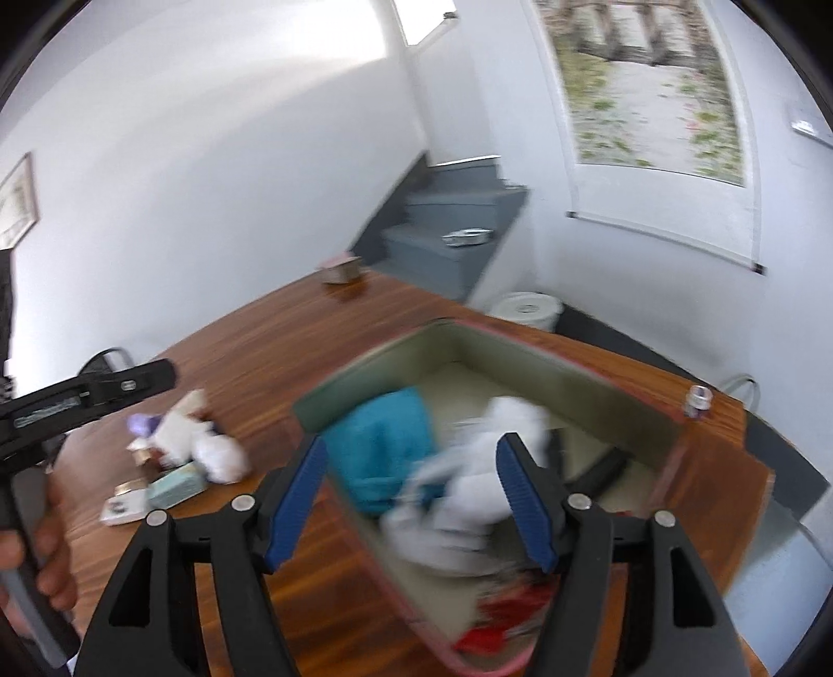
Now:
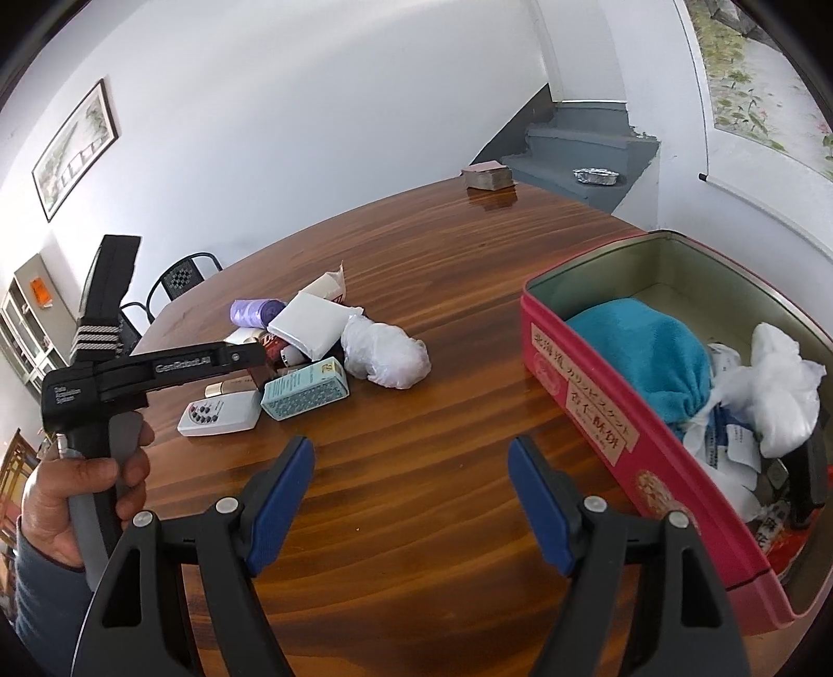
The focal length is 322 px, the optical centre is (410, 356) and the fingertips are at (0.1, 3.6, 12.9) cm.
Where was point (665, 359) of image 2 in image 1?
[377, 452]
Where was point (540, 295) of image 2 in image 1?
[303, 411]
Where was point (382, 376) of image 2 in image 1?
[215, 476]
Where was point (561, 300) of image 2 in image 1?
[330, 407]
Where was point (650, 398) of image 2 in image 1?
[360, 483]
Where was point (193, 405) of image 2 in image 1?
[110, 501]
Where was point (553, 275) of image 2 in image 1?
[316, 392]
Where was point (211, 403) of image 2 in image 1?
[120, 499]
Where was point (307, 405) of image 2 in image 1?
[180, 497]
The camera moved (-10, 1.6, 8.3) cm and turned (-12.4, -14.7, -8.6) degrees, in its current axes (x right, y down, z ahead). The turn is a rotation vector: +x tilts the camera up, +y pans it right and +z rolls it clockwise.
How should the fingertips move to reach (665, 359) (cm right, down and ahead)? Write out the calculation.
Same point in image 1: (377, 452)
Lens distortion: too large to triangulate
Depth by eye ~ 12.1 cm
Right of the camera ~ 12.5 cm
Down from the camera ~ 0.2 cm
From the fingertips = (right, down, depth) - fingertips = (12.5, 0.2, 12.1) - (0.1, 3.6, 12.9) = (12.4, -3.4, -0.8) cm
Between the fingers? no
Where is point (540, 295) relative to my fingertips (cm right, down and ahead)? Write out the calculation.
Same point in image 1: (303, 411)
Lens distortion: too large to triangulate
Depth by eye ~ 19.0 cm
Right of the camera ~ 8.3 cm
Down from the camera ~ -3.9 cm
From the fingertips = (right, down, depth) - fingertips = (8.3, -3.9, 19.0) - (0.1, 3.6, 12.9) = (8.2, -7.5, 6.1) cm
Between the fingers? no
